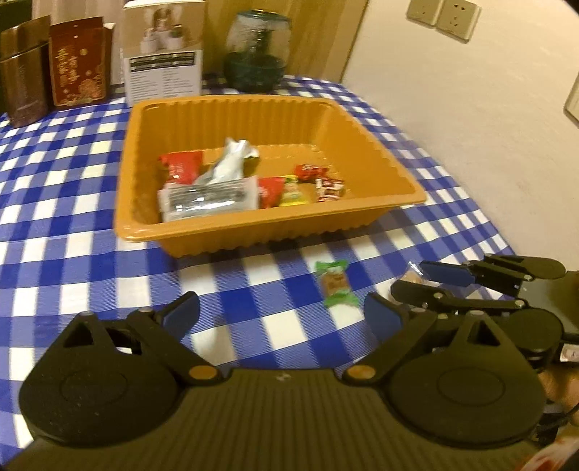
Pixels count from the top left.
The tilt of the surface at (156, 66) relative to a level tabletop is 89°.
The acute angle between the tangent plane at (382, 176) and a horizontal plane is 76°.
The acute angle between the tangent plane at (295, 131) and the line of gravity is 16°.
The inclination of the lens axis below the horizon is 48°.
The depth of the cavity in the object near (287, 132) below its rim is 0.06 meters.
